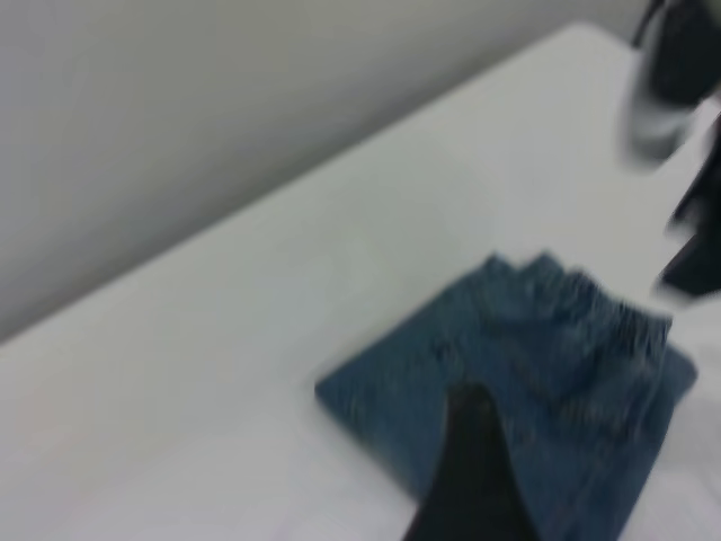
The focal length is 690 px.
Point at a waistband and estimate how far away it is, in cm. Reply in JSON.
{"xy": [608, 310], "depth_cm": 63.6}
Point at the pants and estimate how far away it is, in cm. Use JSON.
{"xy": [563, 372], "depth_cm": 60.6}
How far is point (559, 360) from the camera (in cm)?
61.2
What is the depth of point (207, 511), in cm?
57.1
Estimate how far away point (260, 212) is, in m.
0.757
